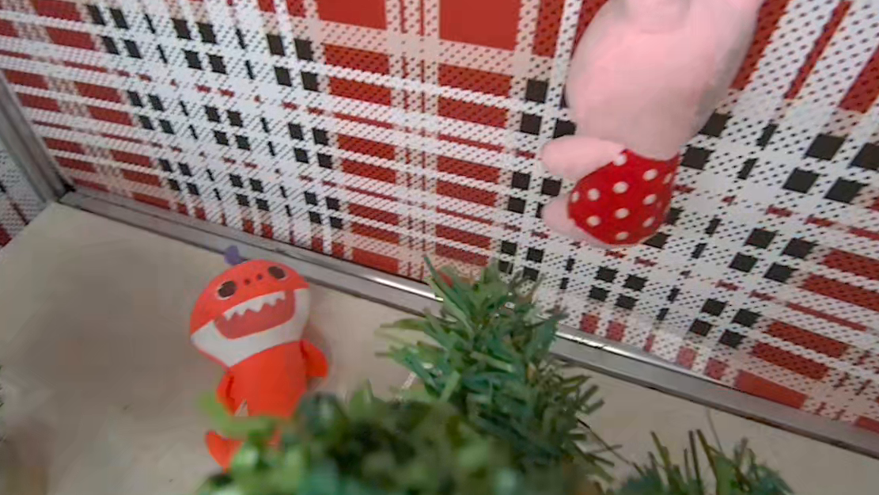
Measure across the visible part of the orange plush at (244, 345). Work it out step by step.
Actual span ≈ 10.1 cm
Endpoints: (205, 355), (302, 331)
Apparent span = sqrt((302 - 205)^2 + (355 - 331)^2) = 100 px
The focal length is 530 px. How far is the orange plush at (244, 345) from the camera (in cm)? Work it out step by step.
Distance = focal length * actual span / apparent span = 530 * 10.1 / 100 = 53.5 cm
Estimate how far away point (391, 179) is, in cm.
61.0
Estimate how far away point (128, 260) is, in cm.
71.1
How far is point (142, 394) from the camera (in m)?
0.586
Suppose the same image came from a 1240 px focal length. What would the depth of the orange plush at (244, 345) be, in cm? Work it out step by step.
Distance = focal length * actual span / apparent span = 1240 * 10.1 / 100 = 125.2 cm
